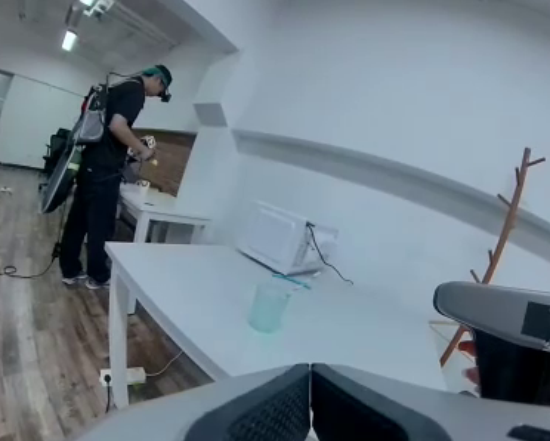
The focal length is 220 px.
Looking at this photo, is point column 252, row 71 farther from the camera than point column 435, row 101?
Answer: yes
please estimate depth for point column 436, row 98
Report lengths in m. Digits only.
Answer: 1.02
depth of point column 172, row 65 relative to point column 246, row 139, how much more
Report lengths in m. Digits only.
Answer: 0.95
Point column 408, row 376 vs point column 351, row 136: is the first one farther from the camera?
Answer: no
